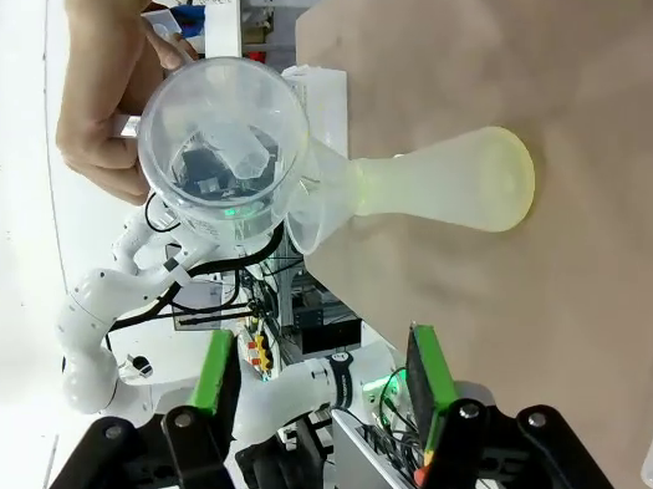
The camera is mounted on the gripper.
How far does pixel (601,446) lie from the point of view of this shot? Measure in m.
About 0.326 meters from the camera.
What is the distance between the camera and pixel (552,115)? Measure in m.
Looks like 0.360 meters.
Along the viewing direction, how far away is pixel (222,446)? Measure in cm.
I'd estimate 10.3 centimeters.
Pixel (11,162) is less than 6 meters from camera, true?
yes
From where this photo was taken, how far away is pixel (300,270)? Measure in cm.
It's about 210.0 centimeters away.
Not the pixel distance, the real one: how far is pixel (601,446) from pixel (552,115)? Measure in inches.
They're about 11.9 inches apart.
